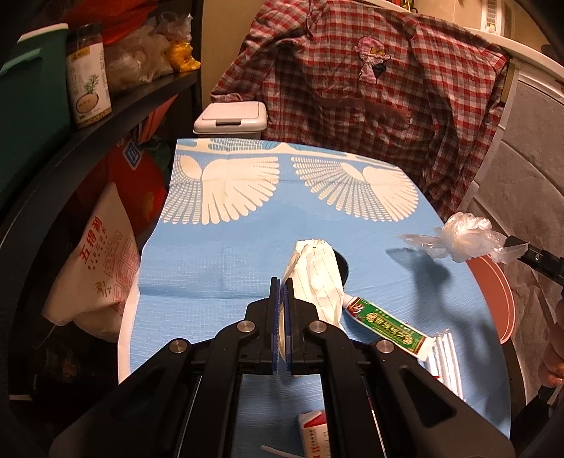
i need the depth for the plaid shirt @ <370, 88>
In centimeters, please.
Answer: Maybe 50.3 centimeters.
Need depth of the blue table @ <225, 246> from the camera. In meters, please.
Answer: It's about 0.243 meters away.
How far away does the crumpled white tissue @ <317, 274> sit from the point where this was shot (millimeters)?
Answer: The crumpled white tissue @ <317, 274> sits about 141 millimeters away.
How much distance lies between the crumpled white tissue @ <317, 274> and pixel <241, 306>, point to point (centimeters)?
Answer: roughly 9.9 centimeters
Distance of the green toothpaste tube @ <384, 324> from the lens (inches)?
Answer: Somewhere near 6.9 inches.
